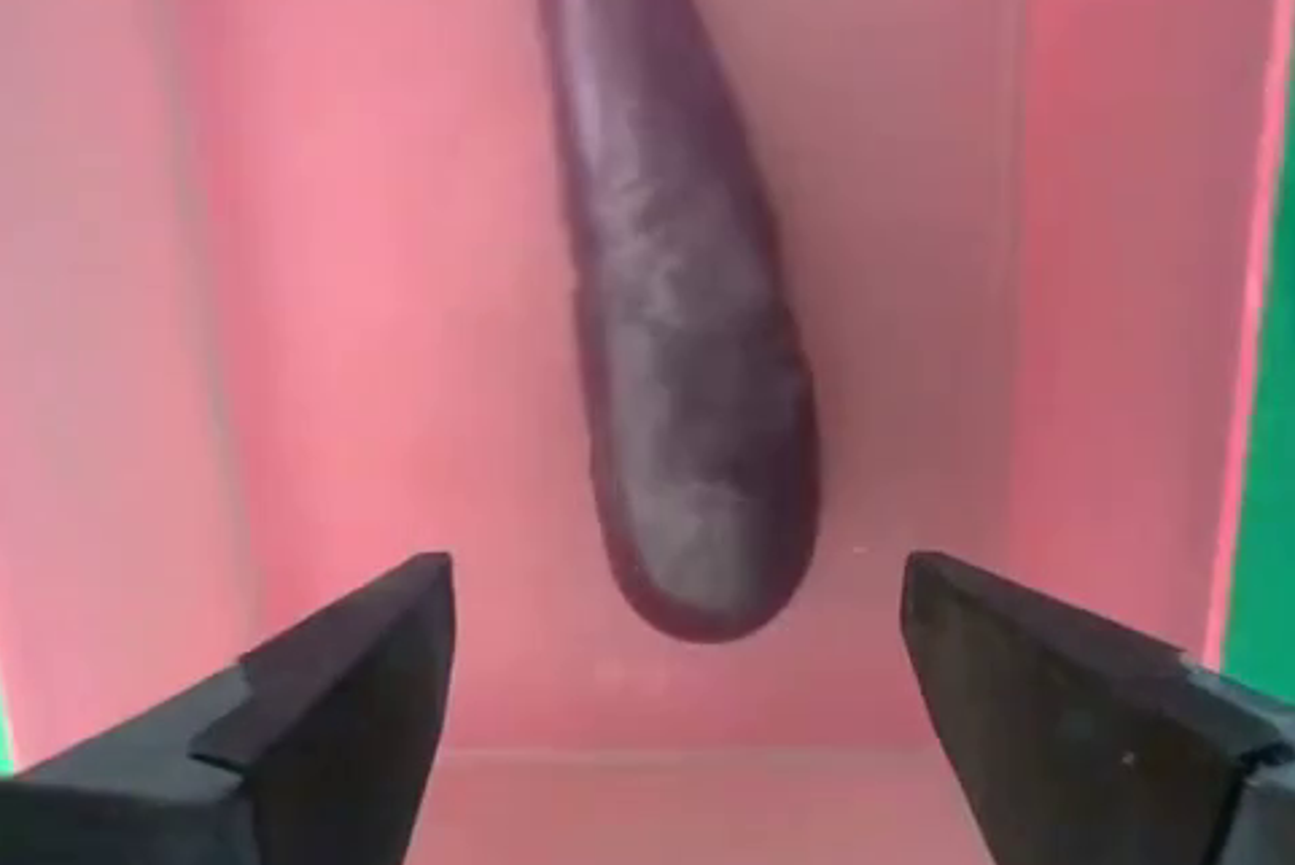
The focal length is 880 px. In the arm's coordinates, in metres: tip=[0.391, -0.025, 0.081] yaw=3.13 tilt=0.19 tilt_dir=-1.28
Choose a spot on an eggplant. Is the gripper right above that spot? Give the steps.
Eggplant: pixel (698, 397)
Going straight down, the gripper lands at: (674, 514)
Offset right in the image ≈ 0.004 m
Offset up in the image ≈ 0.021 m
Image right, in the arm's axes = (cos(yaw), sin(yaw)) = (cos(3.13), sin(3.13)) = (-1.000, 0.012)
Image up, in the arm's axes = (-sin(yaw), cos(yaw)) = (-0.012, -1.000)
Move = offset right · image right + offset up · image up = 0.004 · (-1.000, 0.012) + 0.021 · (-0.012, -1.000) = (-0.004, -0.021) m
New position = tip + move = (0.391, -0.025) + (-0.004, -0.021) = (0.387, -0.046) m
Distance to move = √((-0.004)² + (-0.021)²) = 0.021 m
Lined up (within 0.02 m)? 0.021 ≥ 0.02, so no
